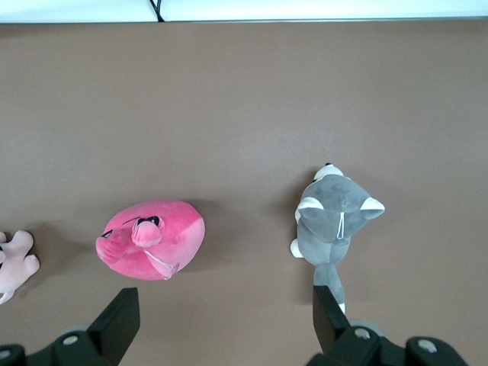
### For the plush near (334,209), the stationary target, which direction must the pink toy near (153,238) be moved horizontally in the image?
right

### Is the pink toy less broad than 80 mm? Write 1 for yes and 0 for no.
0

